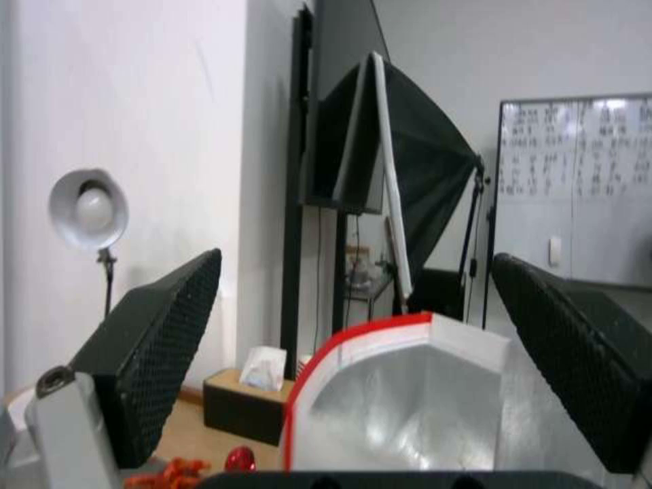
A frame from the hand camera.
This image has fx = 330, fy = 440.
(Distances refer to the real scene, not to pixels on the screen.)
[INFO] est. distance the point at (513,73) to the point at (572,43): 0.376m
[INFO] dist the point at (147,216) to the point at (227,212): 0.270m
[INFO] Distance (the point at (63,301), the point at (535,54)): 2.854m
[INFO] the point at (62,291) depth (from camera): 1.045m
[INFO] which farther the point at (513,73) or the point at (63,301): the point at (513,73)
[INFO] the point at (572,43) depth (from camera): 2.208m
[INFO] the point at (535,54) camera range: 2.275m
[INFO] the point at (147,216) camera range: 0.929m
